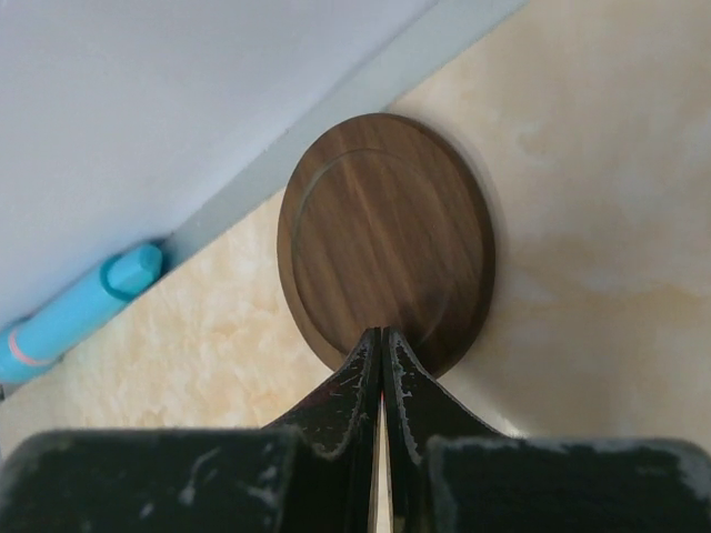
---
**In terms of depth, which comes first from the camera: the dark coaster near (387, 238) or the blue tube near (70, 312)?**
Between the blue tube near (70, 312) and the dark coaster near (387, 238), the nearer to the camera turns out to be the dark coaster.

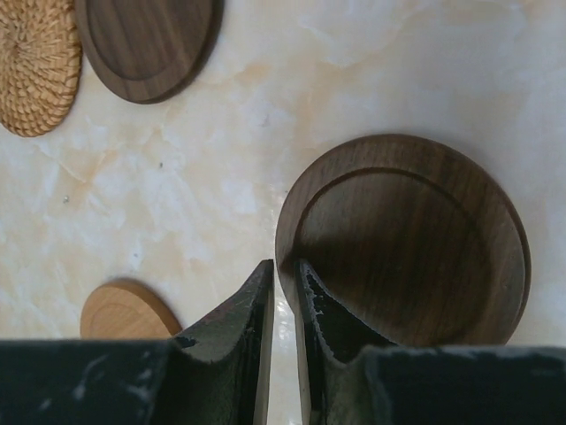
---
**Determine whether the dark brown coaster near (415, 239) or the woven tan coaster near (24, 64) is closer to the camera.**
Between the dark brown coaster near (415, 239) and the woven tan coaster near (24, 64), the one more in the foreground is the dark brown coaster.

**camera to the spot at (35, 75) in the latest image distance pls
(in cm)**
The spot at (35, 75) in the latest image lies at roughly 22.3 centimeters from the camera.

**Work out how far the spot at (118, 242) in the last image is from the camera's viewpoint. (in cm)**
The camera sees the spot at (118, 242) in the last image at a depth of 21.8 centimeters.

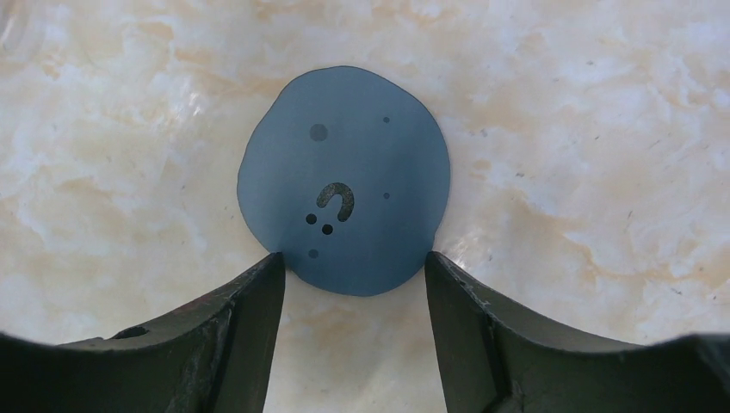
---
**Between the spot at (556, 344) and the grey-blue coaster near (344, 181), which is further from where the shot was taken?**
Depth comparison of the grey-blue coaster near (344, 181) and the spot at (556, 344): the farther is the grey-blue coaster near (344, 181).

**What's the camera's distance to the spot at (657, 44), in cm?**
In camera coordinates, the spot at (657, 44) has a depth of 14.4 centimeters.

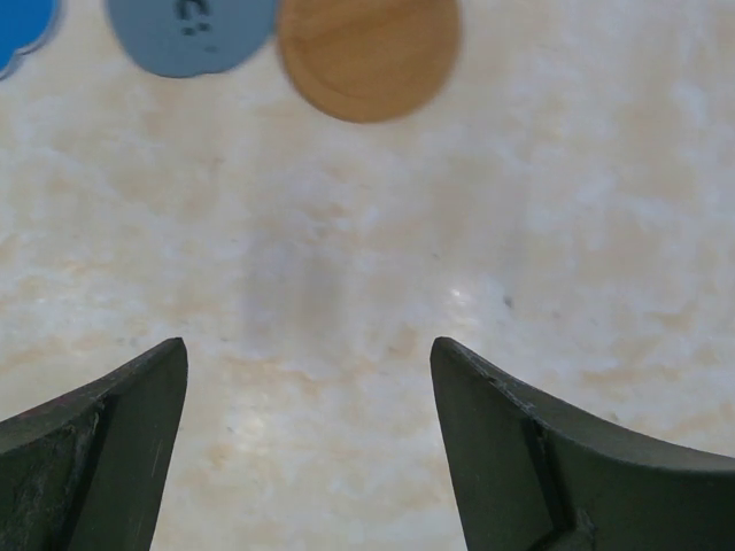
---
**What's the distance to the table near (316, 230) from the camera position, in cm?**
In this image, the depth of the table near (316, 230) is roughly 25.1 centimeters.

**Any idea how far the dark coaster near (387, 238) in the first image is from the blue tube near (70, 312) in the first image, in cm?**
A string stretched from the dark coaster near (387, 238) in the first image to the blue tube near (70, 312) in the first image would measure 27.6 centimeters.

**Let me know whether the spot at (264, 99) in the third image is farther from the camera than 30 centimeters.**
Nope

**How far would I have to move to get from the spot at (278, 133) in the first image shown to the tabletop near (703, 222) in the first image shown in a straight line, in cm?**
Taking depth into account, the spot at (278, 133) in the first image shown and the tabletop near (703, 222) in the first image shown are 16.7 centimeters apart.

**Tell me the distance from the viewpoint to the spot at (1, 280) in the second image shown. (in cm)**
The depth of the spot at (1, 280) in the second image shown is 29.9 centimeters.

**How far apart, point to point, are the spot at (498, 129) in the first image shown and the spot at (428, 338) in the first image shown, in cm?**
Going straight from the spot at (498, 129) in the first image shown to the spot at (428, 338) in the first image shown covers 6.3 centimeters.

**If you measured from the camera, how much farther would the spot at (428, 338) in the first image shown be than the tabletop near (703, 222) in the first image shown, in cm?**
Relative to the tabletop near (703, 222) in the first image shown, the spot at (428, 338) in the first image shown is further back by 4.7 centimeters.

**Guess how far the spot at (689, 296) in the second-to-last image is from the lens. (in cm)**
In camera coordinates, the spot at (689, 296) in the second-to-last image has a depth of 15.3 centimeters.

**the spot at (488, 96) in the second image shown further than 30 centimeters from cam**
Nope

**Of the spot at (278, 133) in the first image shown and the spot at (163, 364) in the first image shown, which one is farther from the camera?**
Looking at the spot at (163, 364) in the first image shown and the spot at (278, 133) in the first image shown, the one further back is the spot at (163, 364) in the first image shown.

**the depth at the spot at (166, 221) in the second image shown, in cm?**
The camera is separated from the spot at (166, 221) in the second image shown by 19.5 centimeters.

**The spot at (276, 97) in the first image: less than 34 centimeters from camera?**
Yep

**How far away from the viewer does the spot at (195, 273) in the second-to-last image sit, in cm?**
The distance from the camera to the spot at (195, 273) in the second-to-last image is 15.3 centimeters.

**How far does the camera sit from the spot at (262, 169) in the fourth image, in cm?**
The estimated depth of the spot at (262, 169) in the fourth image from the camera is 24.7 centimeters.

